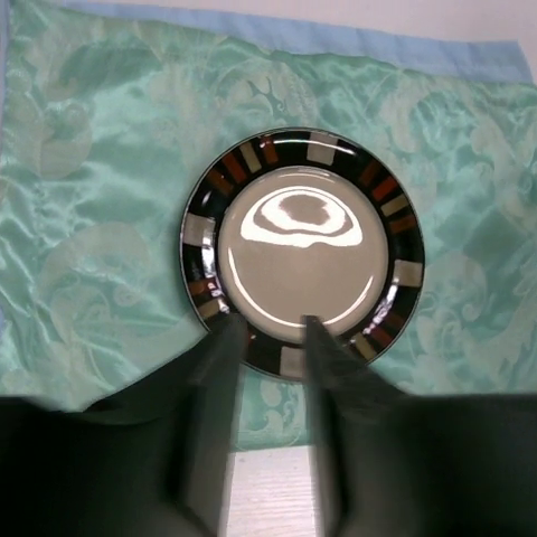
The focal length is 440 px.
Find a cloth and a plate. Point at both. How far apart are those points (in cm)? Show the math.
Cloth: pixel (121, 106), depth ≈ 37.3 cm
Plate: pixel (300, 226), depth ≈ 40.0 cm
Difference across the image ≈ 18.4 cm
Depth difference = 40.0 − 37.3 = 2.7 cm
Distance = √(difference across the image² + depth difference²) = √(18.4² + 2.7²) = 18.6 cm
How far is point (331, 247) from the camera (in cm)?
40.5
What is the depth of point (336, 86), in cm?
42.6
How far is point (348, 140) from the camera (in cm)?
40.7
